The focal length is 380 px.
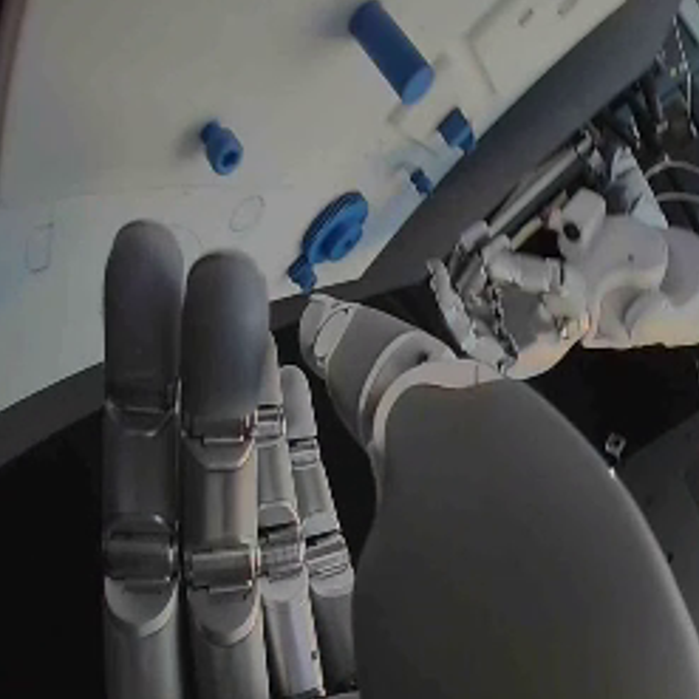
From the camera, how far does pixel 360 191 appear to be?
0.999 ft

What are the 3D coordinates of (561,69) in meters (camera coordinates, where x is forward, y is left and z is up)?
(0.352, -0.218, 0.261)

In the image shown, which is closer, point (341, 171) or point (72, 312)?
point (72, 312)

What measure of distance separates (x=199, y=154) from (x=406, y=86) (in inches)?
3.43

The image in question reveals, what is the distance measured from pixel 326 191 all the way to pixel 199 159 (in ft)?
0.40

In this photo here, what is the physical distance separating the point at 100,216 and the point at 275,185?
0.10 m

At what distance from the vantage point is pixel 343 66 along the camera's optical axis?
17.6 centimetres

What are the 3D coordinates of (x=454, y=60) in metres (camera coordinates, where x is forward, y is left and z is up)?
(0.227, -0.063, 0.155)

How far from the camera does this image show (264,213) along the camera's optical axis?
0.788 ft

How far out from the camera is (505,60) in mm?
257

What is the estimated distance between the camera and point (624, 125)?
25.98 inches

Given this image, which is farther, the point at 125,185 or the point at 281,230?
the point at 281,230

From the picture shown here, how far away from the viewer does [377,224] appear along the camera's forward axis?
0.39 metres

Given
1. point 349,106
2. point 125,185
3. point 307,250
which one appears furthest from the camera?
point 307,250

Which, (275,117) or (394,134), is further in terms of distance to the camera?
(394,134)

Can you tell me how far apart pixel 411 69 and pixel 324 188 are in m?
0.13

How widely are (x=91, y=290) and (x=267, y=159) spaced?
10.3cm

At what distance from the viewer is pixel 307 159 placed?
225 mm

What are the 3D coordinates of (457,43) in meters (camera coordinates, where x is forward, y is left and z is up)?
(0.214, -0.061, 0.158)

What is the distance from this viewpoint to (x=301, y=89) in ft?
0.56

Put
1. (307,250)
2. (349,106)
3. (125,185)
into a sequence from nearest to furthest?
(125,185), (349,106), (307,250)

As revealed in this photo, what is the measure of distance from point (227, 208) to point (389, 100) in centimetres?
10.9

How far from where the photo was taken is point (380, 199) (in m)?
0.34
